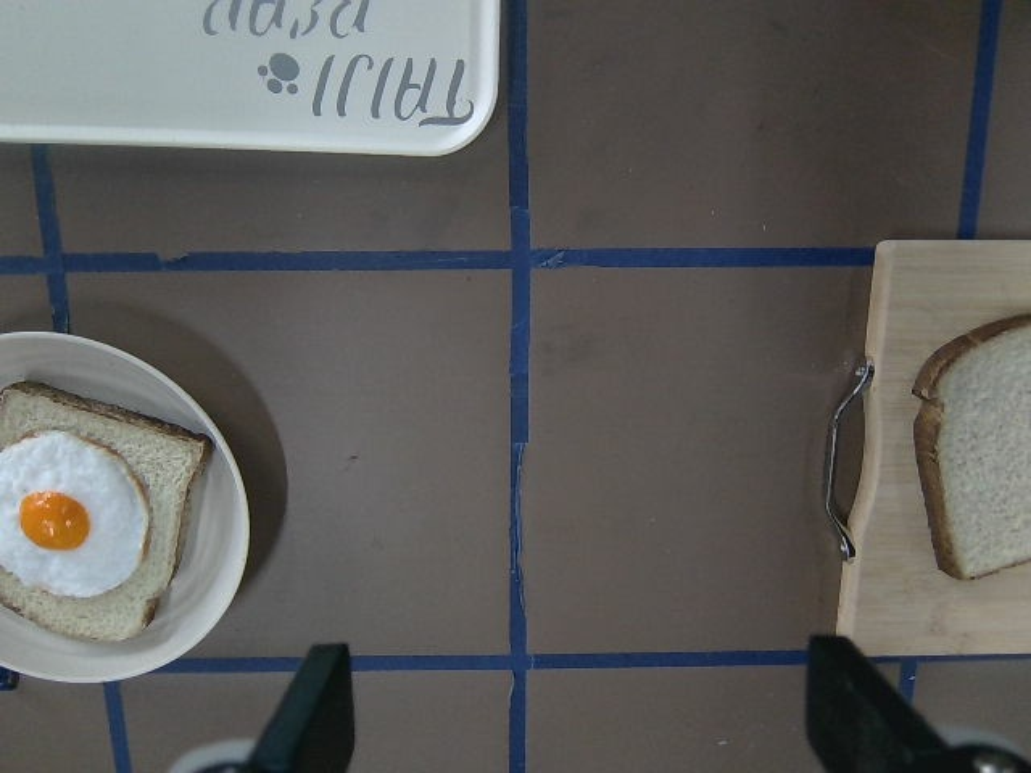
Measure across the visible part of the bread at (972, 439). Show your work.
Actual size ≈ 13.7 cm
Edge pixels: (972, 330), (972, 577)
Size in the image = 577 - 330 = 247 px
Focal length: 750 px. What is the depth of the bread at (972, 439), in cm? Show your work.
Distance = focal length · actual size / size in the image = 750 · 13.7 / 247 = 41.6 cm
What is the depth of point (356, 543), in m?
0.428
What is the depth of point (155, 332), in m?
0.399
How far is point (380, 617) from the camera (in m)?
0.439
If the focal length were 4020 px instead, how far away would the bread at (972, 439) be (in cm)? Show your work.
Distance = focal length · actual size / size in the image = 4020 · 13.7 / 247 = 223.0 cm
